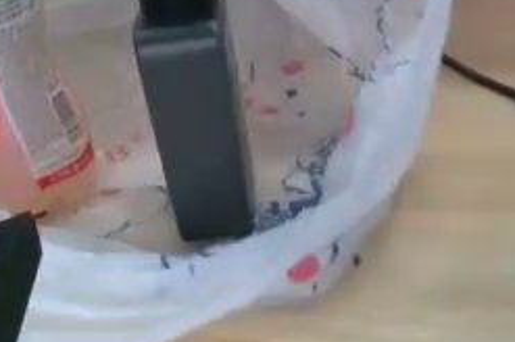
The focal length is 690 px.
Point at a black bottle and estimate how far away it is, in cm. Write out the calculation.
Position in the image: (184, 44)
Edges: (142, 80), (235, 63)
Span in pixels = √((235 − 142)² + (80 − 63)²) = 95 px
True span ≈ 3.8 cm
Distance from the camera = focal length × true span / span in pixels = 690 × 3.8 / 95 = 27.6 cm
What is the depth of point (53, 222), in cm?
35.5
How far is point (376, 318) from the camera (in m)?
0.285
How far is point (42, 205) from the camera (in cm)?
34.9
